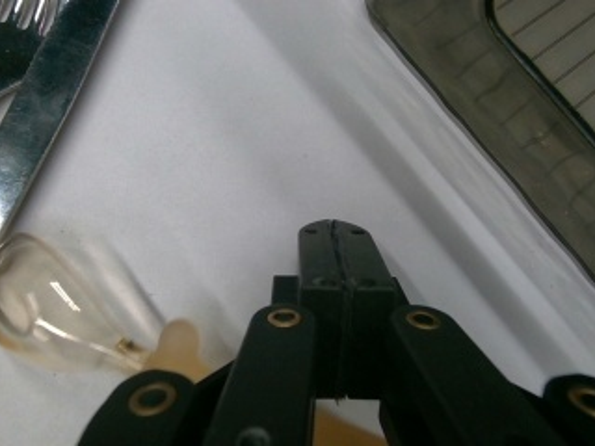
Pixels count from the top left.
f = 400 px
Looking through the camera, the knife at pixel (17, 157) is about 10.3 cm away.
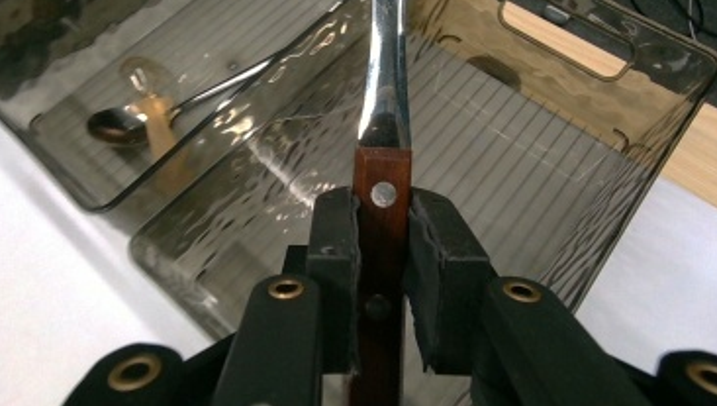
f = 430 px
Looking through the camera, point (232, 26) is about 31.6 cm away.
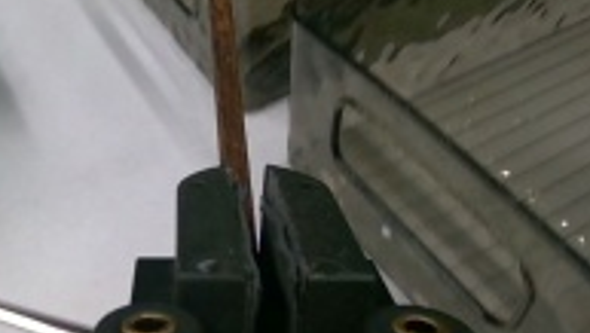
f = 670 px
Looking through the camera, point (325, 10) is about 24.4 cm away.
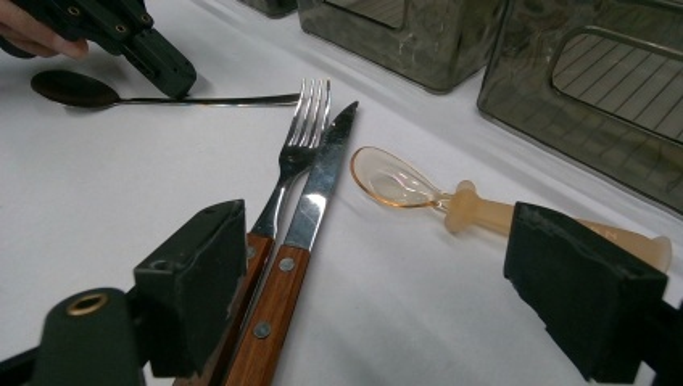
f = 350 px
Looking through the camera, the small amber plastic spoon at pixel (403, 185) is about 17.4 cm away.
